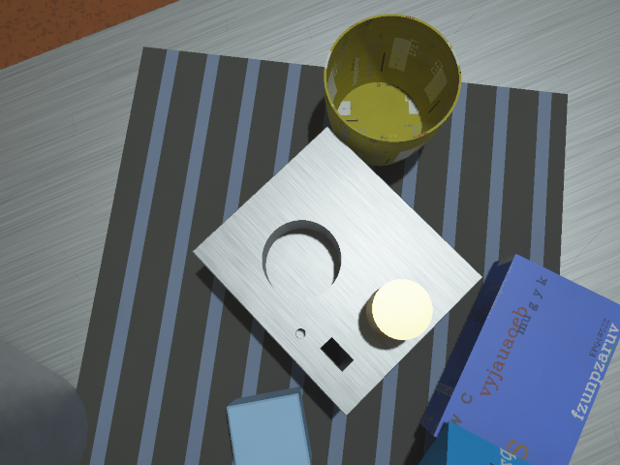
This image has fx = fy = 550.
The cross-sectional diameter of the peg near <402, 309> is 2.8 cm.
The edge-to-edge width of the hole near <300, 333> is 0.5 cm.
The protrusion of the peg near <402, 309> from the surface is 3.4 cm.
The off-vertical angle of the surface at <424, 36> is 2°.
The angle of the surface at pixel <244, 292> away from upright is 90°.
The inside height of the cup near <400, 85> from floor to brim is 6.5 cm.
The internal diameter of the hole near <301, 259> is 4.3 cm.
